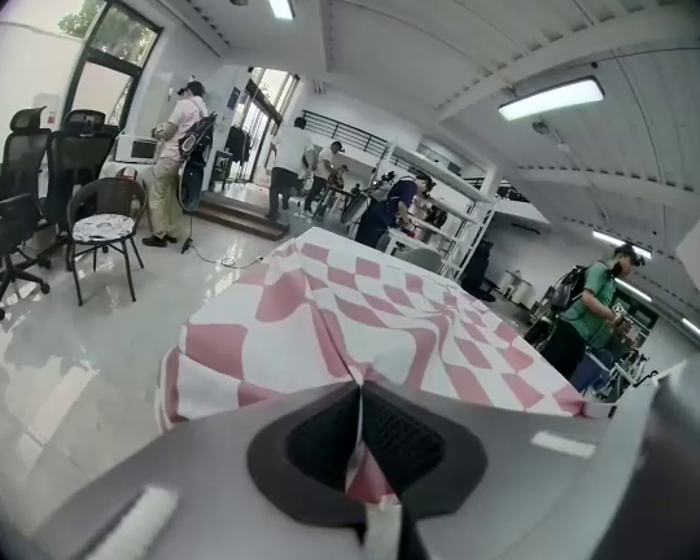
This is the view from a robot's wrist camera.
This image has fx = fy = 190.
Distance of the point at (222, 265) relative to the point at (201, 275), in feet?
About 0.9 ft, straight-line.
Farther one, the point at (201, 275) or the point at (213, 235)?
The point at (213, 235) is deeper.
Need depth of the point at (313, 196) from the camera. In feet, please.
12.5 ft from the camera.
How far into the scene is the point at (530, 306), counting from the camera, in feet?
Looks like 14.2 ft.
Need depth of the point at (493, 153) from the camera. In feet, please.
Depth: 8.8 ft.
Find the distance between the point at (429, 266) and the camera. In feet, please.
5.7 ft from the camera.
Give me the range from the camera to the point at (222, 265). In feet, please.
It's roughly 5.6 ft from the lens.
